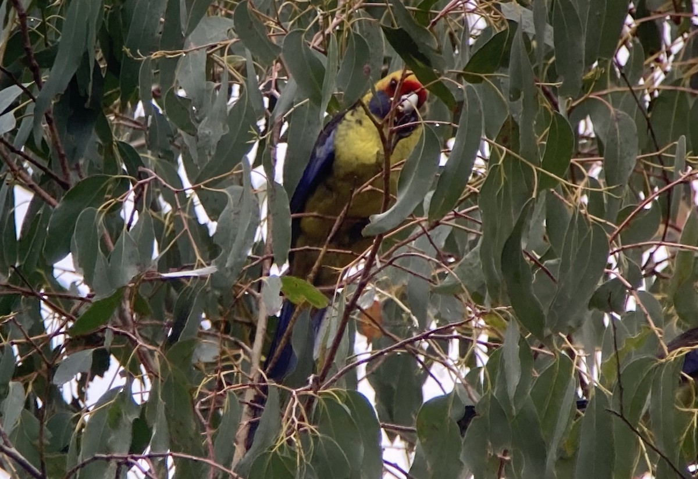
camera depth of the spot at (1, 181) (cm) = 107.6
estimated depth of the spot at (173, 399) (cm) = 92.8
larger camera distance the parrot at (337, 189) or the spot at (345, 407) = parrot at (337, 189)
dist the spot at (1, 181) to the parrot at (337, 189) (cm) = 29.7
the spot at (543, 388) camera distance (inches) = 35.9
